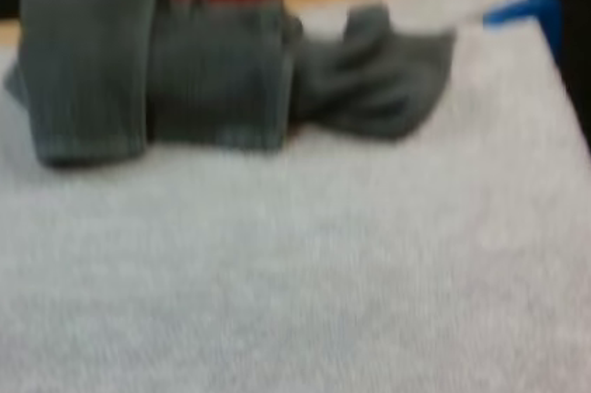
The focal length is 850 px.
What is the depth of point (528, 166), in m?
0.48
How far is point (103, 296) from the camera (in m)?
0.46
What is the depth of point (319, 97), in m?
0.52
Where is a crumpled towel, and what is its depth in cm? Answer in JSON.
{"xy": [214, 62], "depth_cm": 50.9}
